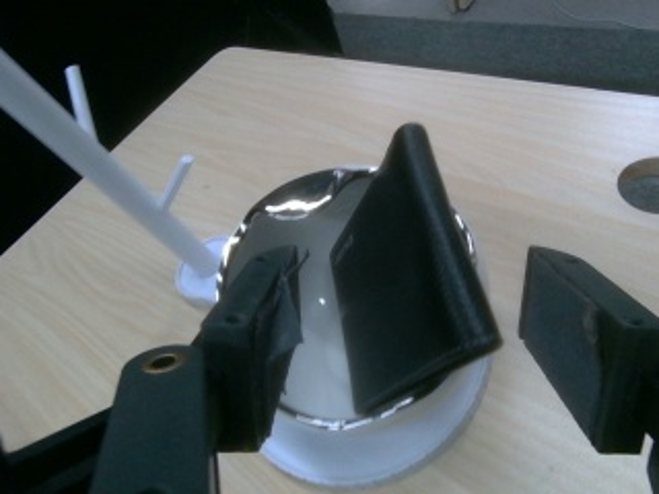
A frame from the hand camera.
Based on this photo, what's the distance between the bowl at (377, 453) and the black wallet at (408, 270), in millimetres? 116 millimetres
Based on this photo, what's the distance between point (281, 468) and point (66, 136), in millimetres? 218 millimetres
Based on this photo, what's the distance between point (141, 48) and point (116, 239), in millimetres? 757 millimetres
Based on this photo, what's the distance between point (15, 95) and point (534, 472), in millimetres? 321 millimetres
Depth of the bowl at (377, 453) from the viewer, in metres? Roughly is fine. 0.24 metres
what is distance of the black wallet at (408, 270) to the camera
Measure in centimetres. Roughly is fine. 18 centimetres
